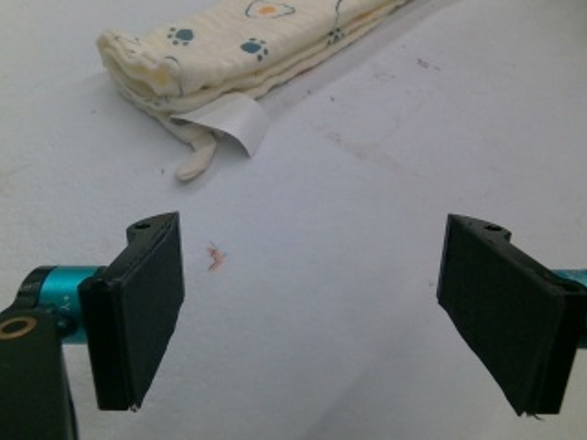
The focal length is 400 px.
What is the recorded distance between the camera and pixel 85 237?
0.526 feet

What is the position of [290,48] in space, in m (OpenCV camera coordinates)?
(-0.002, -0.094, 0.219)

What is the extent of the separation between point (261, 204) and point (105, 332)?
117mm

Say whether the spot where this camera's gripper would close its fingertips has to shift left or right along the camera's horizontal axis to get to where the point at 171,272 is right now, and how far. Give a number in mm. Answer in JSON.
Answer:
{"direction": "left", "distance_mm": 32}

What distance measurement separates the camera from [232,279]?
0.156 metres

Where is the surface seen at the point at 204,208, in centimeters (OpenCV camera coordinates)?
(-4.0, -0.5, 17.5)

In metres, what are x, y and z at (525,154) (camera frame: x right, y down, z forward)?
(0.123, -0.035, 0.217)

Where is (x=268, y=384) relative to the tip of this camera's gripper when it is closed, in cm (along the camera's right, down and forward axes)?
(-1.2, 4.8, 2.1)

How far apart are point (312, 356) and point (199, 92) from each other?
0.131 metres

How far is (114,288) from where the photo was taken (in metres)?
0.067

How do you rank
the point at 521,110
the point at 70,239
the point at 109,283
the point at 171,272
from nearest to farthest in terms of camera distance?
1. the point at 109,283
2. the point at 171,272
3. the point at 70,239
4. the point at 521,110

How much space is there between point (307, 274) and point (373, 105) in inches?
4.63

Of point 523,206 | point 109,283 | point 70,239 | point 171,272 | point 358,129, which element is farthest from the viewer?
point 358,129

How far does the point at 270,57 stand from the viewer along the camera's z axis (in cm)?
21.0

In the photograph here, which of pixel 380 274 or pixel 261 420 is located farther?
pixel 380 274

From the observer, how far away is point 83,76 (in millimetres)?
222

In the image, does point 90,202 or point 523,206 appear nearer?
point 90,202

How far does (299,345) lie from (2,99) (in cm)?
20.1

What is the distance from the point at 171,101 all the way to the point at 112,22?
0.123 m

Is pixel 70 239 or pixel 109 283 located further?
pixel 70 239

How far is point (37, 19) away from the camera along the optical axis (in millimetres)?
253

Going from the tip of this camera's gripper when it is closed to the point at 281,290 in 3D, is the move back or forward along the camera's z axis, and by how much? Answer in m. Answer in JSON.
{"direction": "forward", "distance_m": 0.042}

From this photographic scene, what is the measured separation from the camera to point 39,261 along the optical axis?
152mm

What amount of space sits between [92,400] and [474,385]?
0.129 metres

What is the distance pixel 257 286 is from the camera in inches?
6.13

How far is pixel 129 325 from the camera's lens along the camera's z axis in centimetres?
7.0

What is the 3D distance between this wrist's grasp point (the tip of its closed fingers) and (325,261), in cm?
5.4
